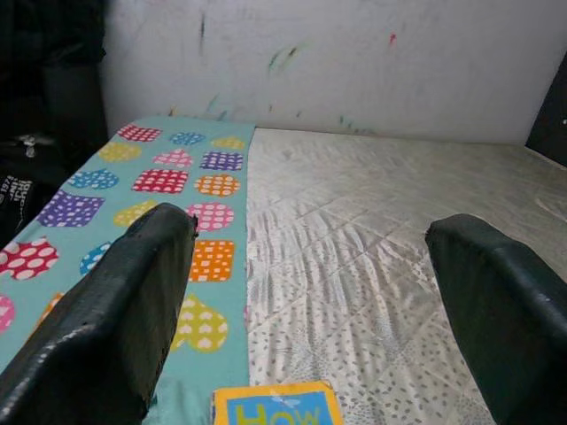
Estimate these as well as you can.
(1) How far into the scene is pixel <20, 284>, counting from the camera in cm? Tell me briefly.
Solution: 59.3 cm from the camera.
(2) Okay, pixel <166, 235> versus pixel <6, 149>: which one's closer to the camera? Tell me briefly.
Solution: pixel <166, 235>
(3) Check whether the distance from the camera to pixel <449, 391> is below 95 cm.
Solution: Yes
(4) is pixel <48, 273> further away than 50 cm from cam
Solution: Yes
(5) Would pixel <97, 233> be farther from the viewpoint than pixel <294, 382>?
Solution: Yes
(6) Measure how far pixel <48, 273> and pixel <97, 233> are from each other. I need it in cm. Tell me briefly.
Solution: Looks like 12.8 cm.
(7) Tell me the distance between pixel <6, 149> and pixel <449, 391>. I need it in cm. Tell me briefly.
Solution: About 129.5 cm apart.
